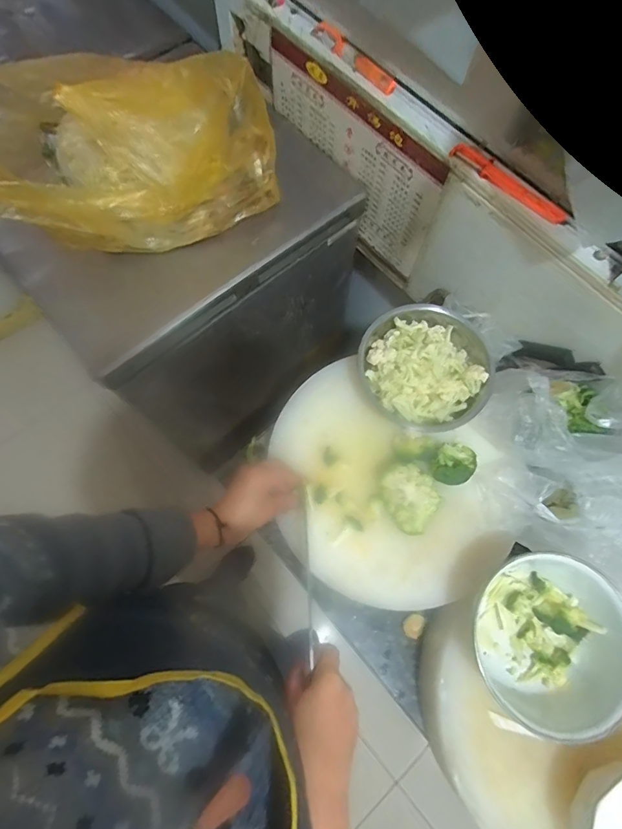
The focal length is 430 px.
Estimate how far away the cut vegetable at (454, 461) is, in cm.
60.1
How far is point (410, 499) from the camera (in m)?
0.556
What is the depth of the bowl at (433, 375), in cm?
61.1
